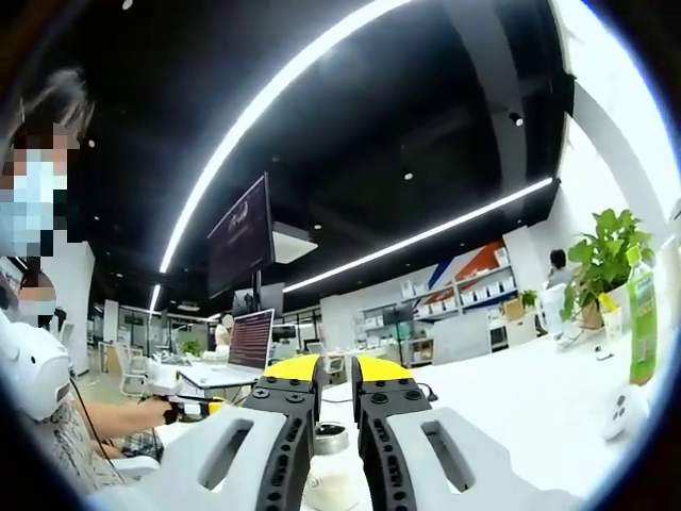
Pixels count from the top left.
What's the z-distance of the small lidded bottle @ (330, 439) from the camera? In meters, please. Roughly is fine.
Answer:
Roughly 0.16 meters.
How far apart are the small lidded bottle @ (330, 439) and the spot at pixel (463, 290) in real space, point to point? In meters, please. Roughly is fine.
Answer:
Roughly 5.42 meters.
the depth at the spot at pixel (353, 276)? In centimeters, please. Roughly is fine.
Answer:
Roughly 558 centimeters.
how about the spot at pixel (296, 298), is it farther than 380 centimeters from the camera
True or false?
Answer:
True.
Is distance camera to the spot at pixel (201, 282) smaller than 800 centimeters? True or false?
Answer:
True.
